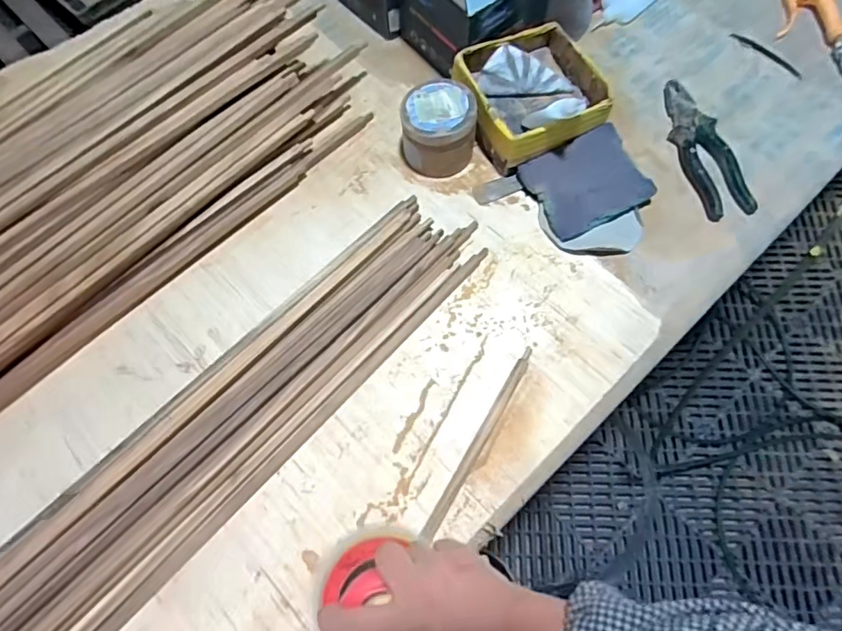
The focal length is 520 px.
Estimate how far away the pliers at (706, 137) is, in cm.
61.0
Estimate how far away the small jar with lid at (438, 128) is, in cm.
59.0
